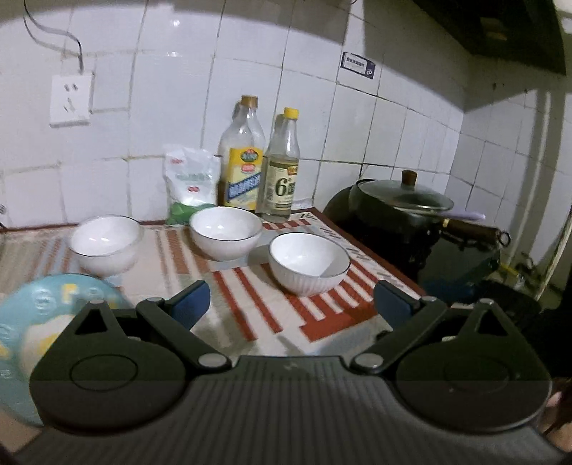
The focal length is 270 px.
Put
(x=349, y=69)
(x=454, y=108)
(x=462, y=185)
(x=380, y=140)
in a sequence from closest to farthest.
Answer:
(x=349, y=69), (x=380, y=140), (x=454, y=108), (x=462, y=185)

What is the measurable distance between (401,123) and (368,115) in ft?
0.533

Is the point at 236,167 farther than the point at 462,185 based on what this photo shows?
No

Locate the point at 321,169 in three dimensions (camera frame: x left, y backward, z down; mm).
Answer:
(-86, -684, -135)

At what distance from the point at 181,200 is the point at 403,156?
714mm

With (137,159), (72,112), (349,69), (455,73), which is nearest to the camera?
(72,112)

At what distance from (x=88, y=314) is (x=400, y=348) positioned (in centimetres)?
10.2

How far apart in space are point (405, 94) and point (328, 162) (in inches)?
14.20

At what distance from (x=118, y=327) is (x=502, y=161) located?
1.244 meters

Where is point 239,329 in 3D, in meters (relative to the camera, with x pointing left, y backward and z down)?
(0.059, -0.301, 0.131)

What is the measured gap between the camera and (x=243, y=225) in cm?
46.8

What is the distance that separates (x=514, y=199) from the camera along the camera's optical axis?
79.7 cm

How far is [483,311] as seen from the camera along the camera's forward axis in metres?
0.071

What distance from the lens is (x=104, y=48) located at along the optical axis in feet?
1.029

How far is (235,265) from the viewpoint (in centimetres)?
42.3

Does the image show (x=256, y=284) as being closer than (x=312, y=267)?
Yes

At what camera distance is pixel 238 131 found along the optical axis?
0.486 meters

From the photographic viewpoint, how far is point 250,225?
0.460m

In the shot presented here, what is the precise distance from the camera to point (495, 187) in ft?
2.856

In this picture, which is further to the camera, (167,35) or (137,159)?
(137,159)

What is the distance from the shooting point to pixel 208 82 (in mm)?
451

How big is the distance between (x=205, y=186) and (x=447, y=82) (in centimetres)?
95.4

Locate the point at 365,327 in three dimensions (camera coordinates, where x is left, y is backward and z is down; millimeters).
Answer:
(-106, -336, 146)
